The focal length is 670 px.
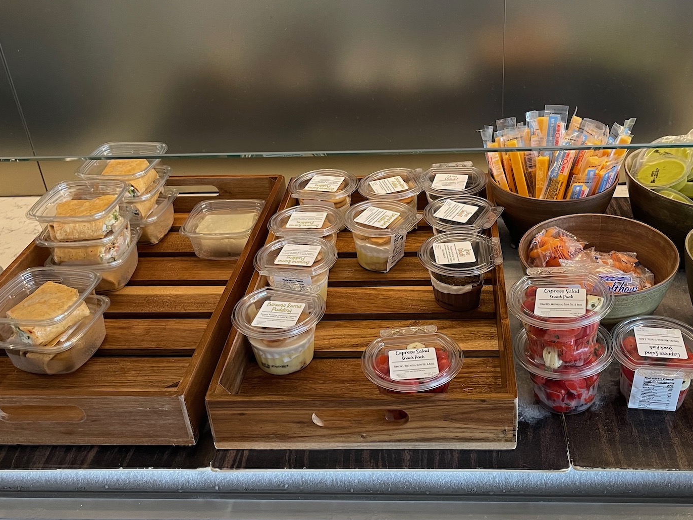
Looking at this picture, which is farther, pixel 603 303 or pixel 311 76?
pixel 311 76

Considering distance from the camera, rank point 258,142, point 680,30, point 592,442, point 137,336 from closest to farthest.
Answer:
point 592,442 < point 137,336 < point 680,30 < point 258,142

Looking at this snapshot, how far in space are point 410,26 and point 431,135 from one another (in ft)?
1.25

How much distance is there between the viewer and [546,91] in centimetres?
229

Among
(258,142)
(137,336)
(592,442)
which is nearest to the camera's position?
(592,442)

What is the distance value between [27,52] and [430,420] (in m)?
2.10

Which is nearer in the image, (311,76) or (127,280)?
(127,280)

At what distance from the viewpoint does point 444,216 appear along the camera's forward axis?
1.37 metres

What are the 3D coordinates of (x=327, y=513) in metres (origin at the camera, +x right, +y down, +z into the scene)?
(-0.03, 0.41, 1.10)

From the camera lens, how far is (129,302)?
1356 mm

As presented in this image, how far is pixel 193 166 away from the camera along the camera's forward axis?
175 centimetres

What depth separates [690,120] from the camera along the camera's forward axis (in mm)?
2300

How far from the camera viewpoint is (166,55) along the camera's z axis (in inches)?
93.1

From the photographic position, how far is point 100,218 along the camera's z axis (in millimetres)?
1346

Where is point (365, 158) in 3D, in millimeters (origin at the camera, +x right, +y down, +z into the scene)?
(42, -213, 1402)

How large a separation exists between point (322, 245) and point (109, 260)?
0.42 metres

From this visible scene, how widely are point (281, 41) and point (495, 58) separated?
0.73 m

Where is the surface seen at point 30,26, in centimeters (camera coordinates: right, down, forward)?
(-107, -80, 236)

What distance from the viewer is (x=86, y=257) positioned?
4.48ft

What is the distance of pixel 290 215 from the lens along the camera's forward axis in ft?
4.67

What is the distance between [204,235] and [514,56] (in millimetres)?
1350

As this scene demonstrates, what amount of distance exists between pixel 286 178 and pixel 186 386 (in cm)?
74

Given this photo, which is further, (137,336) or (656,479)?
(137,336)
